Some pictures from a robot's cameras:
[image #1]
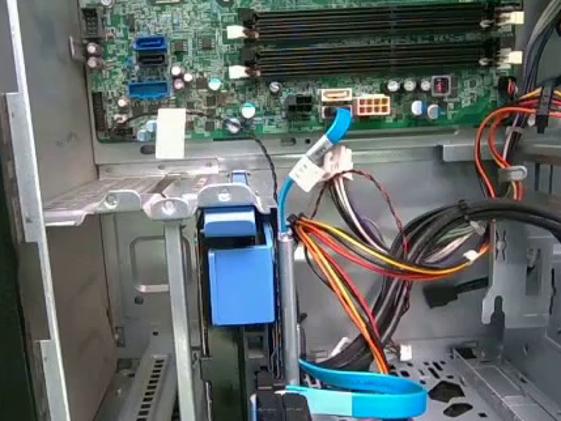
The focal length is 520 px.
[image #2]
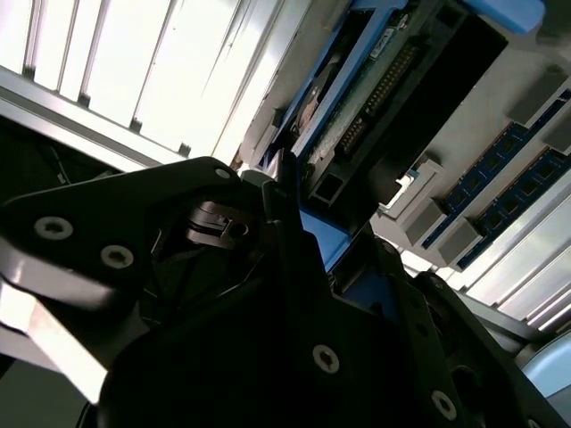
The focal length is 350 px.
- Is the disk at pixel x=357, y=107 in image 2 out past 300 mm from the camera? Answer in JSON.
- {"value": false}
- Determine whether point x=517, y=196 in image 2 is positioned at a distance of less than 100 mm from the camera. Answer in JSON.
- {"value": false}
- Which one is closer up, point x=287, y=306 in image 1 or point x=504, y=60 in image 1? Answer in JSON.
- {"value": "point x=287, y=306 in image 1"}
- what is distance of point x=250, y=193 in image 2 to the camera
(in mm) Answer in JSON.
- {"value_mm": 118}
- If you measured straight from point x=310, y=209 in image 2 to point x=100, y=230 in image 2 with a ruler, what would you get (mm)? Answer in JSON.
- {"value_mm": 81}
